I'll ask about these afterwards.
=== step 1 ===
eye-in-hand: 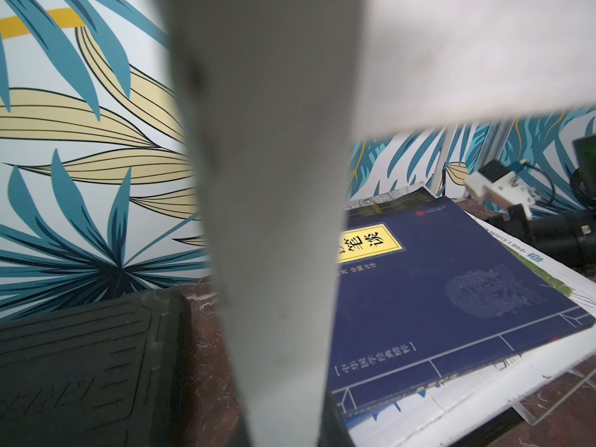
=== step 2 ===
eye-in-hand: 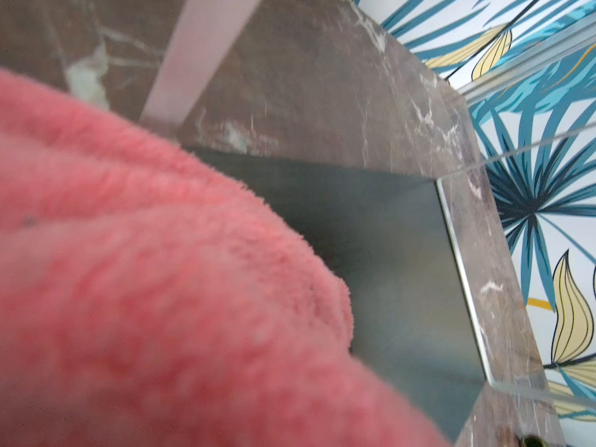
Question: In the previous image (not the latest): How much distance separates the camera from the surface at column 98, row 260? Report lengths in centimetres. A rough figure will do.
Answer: That's 39 cm.

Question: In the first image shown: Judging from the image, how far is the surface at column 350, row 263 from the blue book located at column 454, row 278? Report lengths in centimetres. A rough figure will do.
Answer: ~7 cm

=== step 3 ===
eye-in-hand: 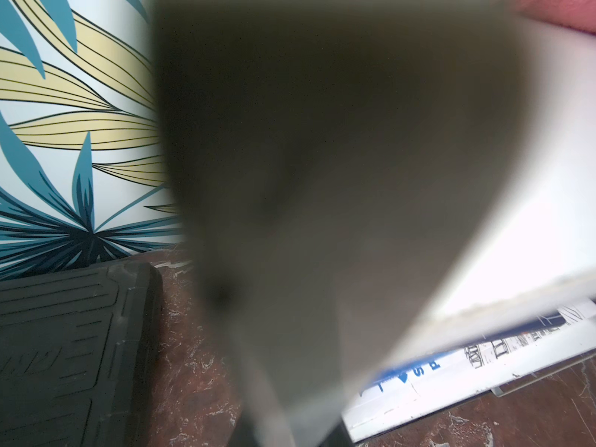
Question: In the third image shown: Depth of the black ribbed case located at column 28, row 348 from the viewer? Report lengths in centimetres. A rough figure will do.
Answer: The camera is 26 cm from the black ribbed case located at column 28, row 348.

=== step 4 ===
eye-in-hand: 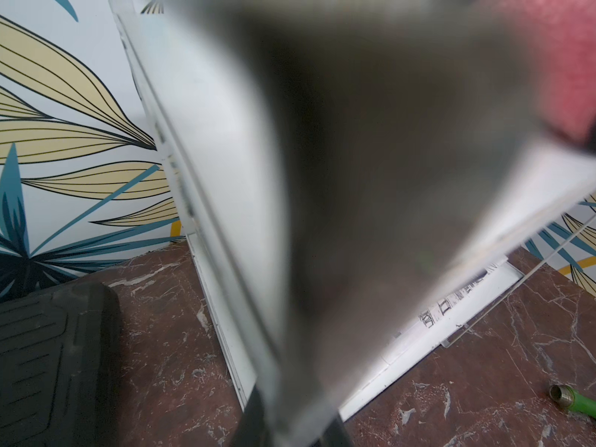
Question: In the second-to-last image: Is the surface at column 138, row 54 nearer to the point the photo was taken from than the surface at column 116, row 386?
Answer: no

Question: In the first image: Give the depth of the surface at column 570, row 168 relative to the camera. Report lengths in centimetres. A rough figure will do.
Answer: Roughly 57 cm.

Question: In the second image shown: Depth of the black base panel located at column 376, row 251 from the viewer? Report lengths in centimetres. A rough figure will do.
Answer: Looks like 19 cm.

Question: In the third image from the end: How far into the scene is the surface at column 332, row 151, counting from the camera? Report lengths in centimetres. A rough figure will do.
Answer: It's about 19 cm away.

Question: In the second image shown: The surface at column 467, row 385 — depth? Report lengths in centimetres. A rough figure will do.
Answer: The depth is 25 cm.

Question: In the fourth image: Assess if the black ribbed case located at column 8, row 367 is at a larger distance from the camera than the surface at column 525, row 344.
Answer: no

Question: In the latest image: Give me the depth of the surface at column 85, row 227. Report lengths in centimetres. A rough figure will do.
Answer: Close to 38 cm.

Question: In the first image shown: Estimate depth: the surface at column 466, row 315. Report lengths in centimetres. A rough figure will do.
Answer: 16 cm.

